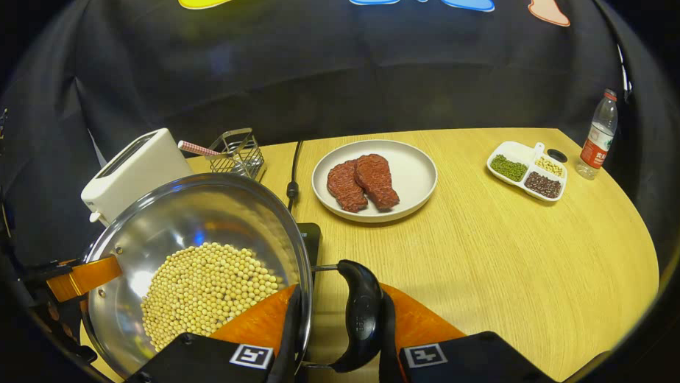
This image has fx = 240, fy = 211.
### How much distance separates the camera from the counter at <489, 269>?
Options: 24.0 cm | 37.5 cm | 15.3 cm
24.0 cm

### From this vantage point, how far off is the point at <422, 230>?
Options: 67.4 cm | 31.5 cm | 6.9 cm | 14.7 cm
31.5 cm

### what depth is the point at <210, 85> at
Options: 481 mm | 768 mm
481 mm

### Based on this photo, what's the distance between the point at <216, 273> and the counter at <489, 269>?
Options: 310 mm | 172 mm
310 mm

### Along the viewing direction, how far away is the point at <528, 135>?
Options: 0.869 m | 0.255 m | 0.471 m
0.471 m

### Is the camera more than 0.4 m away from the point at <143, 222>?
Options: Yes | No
No

